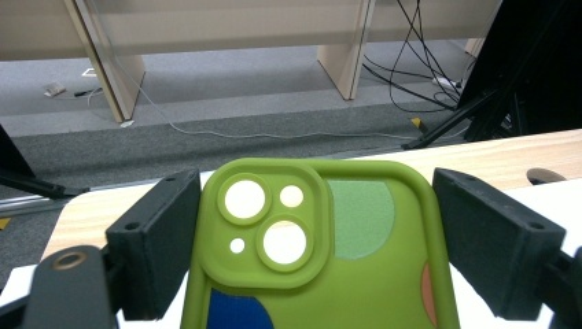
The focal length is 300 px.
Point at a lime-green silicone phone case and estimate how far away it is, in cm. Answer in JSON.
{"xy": [320, 252], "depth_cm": 8.5}
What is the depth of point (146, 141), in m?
1.37
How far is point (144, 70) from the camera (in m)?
1.85
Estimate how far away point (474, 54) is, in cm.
201.6
